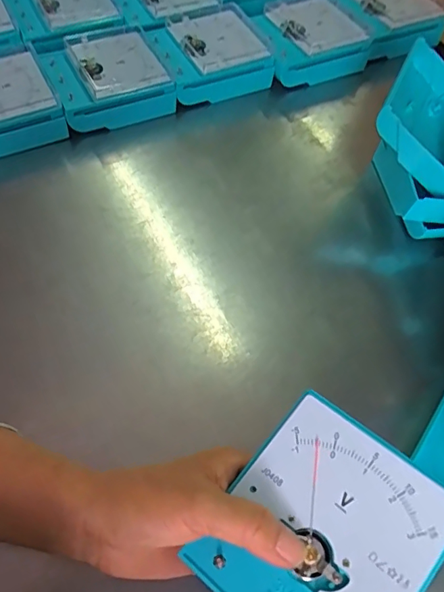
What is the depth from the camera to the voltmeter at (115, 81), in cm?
48.0
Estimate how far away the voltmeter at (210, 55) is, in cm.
50.1
